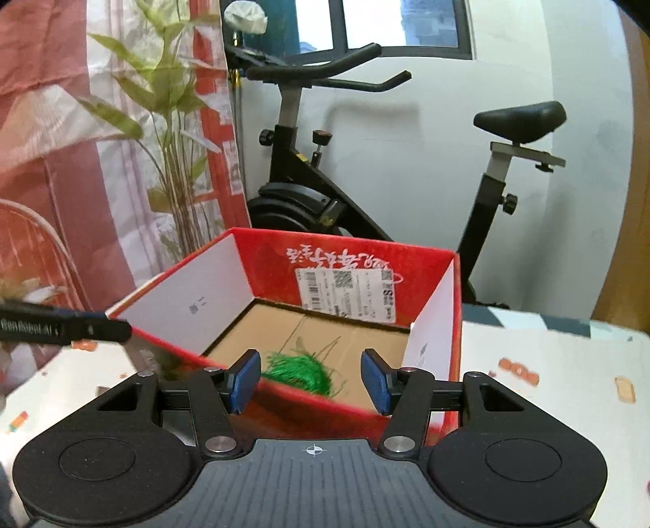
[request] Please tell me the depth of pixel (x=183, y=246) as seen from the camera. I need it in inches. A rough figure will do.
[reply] 26 inches.
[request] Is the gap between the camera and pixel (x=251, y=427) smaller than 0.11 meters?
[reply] No.
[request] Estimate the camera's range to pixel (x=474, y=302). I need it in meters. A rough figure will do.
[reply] 0.85 meters.
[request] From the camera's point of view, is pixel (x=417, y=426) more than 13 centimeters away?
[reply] No.
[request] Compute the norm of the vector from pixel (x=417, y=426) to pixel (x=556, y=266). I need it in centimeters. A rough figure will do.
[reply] 98 centimeters.
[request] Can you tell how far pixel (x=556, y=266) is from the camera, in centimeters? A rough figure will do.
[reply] 70 centimeters.
